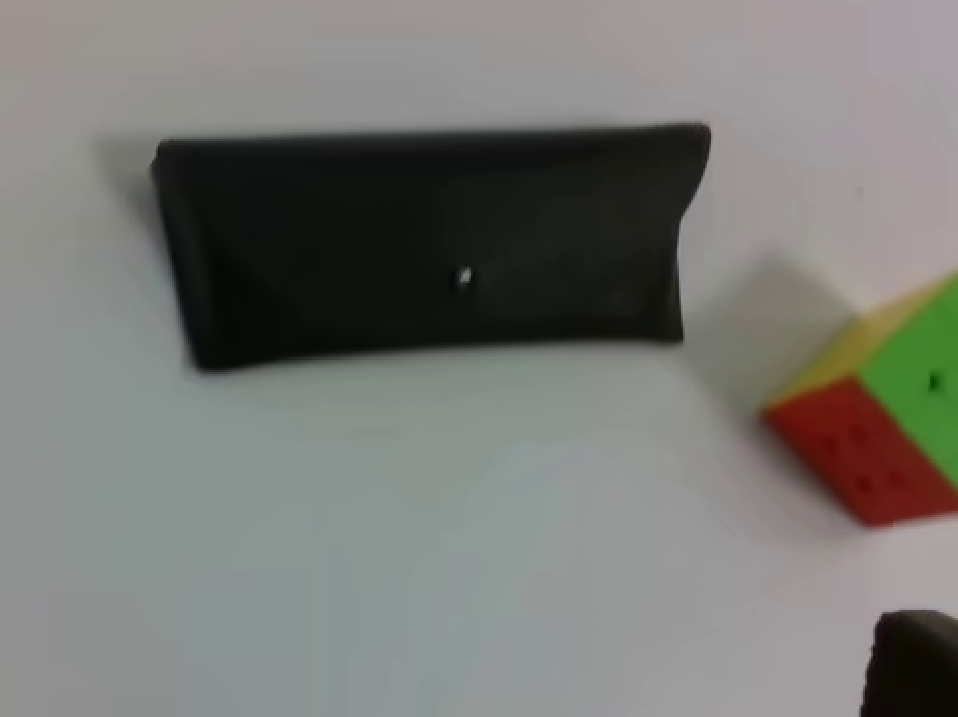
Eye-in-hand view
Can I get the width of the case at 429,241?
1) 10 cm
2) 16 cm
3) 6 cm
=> 3
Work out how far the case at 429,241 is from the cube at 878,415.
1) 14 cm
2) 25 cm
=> 1
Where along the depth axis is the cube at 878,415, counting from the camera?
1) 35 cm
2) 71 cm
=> 1
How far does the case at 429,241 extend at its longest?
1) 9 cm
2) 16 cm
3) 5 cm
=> 2
